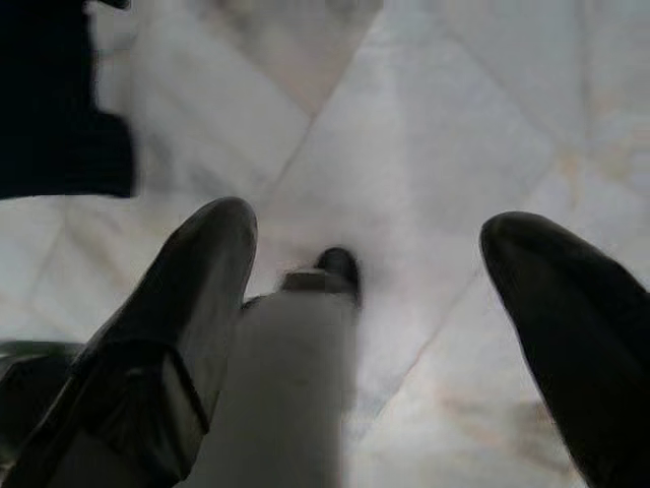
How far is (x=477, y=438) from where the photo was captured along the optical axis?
0.624m

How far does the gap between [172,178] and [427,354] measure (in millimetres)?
472

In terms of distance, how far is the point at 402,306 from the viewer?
2.014 ft

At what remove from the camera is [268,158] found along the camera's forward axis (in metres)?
0.615

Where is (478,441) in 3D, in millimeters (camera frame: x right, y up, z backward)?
(234, -312, -625)

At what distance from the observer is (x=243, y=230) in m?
0.092

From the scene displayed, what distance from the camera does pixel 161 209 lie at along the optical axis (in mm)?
645

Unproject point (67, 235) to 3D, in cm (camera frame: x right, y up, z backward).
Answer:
(-42.0, 0.2, -67.0)

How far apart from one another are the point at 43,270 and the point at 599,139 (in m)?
0.874

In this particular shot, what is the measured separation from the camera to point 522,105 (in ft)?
1.870

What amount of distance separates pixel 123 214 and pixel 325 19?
42.7 cm

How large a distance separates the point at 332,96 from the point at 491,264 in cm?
54.0

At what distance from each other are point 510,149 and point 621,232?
195 millimetres

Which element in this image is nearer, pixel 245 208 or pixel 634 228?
pixel 245 208

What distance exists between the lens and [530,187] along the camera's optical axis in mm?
579

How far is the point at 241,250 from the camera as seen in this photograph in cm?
8.9

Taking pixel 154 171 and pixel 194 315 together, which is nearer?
pixel 194 315

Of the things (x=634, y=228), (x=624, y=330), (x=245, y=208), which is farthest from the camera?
(x=634, y=228)

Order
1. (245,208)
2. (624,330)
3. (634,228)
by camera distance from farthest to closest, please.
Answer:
(634,228), (245,208), (624,330)

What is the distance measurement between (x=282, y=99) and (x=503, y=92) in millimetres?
311

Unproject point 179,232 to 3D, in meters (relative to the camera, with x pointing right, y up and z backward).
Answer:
(-0.029, 0.001, -0.083)

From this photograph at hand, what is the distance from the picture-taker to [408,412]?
0.630m

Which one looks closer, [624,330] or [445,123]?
[624,330]
